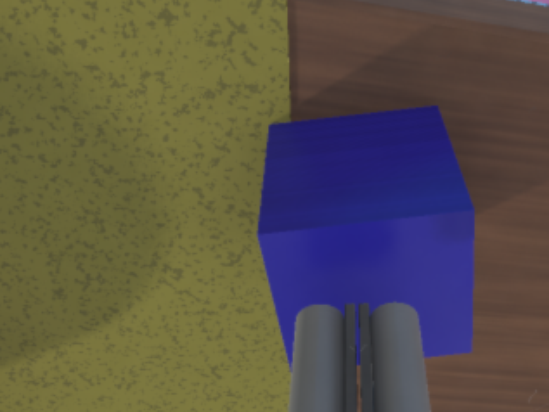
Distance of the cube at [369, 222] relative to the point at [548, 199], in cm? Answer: 8 centimeters
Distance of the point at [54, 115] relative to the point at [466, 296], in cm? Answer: 12 centimeters
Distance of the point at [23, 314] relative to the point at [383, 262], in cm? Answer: 14 centimeters
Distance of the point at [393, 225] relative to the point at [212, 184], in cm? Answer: 7 centimeters
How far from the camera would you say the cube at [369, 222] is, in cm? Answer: 13 centimeters
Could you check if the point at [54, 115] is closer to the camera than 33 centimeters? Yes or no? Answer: Yes
